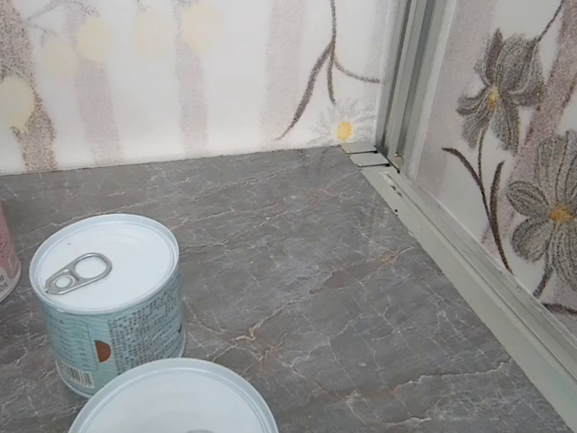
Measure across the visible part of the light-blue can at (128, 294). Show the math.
Physical size: about 6.7 cm
Opposite edges: (45, 320), (179, 280)
Size in pixels = sqrt((179 - 45)^2 + (320 - 280)^2) = 140 px
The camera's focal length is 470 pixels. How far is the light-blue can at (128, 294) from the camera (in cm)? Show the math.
Distance from the camera = focal length * physical size / size in pixels = 470 * 6.7 / 140 = 22.5 cm
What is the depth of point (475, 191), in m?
0.433
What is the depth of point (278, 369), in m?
0.265
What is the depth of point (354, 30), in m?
0.487
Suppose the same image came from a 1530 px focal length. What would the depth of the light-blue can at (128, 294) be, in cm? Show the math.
Distance from the camera = focal length * physical size / size in pixels = 1530 * 6.7 / 140 = 73.2 cm
